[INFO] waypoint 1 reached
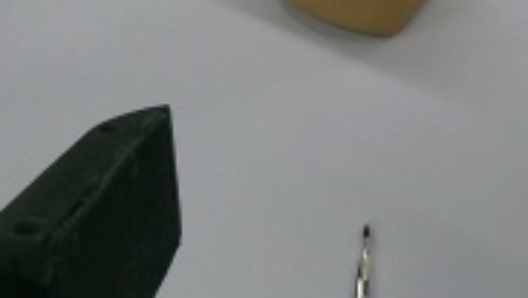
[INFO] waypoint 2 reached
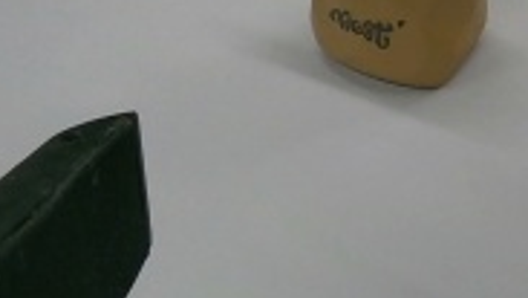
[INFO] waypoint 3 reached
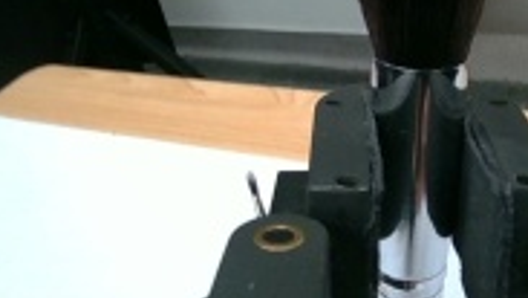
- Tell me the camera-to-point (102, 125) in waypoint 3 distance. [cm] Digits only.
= 51
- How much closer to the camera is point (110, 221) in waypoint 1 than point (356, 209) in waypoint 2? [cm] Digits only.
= 16
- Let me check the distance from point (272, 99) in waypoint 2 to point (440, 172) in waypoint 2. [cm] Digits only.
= 9
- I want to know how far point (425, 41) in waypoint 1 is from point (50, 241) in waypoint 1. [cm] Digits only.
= 24
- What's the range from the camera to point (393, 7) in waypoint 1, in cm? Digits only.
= 27
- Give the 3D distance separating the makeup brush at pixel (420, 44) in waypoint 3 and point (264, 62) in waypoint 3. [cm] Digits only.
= 166
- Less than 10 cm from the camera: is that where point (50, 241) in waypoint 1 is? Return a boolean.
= true
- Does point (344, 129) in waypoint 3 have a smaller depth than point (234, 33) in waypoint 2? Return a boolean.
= true
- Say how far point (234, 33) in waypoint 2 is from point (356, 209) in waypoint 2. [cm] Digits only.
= 14
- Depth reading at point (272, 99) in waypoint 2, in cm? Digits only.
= 30
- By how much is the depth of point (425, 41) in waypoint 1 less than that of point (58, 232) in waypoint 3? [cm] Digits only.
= 11
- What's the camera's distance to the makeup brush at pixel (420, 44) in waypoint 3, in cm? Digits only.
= 8
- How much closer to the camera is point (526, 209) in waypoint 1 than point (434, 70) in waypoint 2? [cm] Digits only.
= 5
